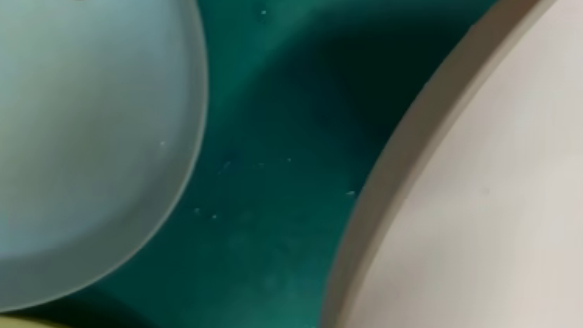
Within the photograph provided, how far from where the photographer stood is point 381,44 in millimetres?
205

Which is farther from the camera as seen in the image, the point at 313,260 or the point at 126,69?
the point at 313,260

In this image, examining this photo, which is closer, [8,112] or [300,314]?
[8,112]

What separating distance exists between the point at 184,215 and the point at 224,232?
19 mm

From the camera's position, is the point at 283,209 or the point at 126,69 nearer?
the point at 126,69

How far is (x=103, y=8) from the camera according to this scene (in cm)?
18.4

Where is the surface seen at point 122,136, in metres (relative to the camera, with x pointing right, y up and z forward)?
(-0.067, 0.011, 0.204)

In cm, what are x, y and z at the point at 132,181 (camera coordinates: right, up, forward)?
(-6.4, -0.7, 20.7)

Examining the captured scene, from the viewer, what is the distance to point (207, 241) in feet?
0.718

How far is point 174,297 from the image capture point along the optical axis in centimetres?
22.3

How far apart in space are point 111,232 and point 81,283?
2.3 centimetres

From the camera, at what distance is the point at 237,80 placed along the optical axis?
204 millimetres

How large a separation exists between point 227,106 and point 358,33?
6.0 centimetres

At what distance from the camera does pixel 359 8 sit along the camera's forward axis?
0.201 metres

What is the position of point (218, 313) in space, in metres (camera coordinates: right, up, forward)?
(-0.033, -0.067, 0.226)

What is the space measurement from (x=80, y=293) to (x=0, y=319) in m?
0.032

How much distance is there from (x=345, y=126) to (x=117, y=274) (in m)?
0.116

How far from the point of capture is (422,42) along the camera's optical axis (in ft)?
0.676

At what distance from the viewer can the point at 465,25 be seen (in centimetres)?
20.6

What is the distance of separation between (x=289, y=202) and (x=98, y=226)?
3.12 inches

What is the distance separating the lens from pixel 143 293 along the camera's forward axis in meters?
0.221
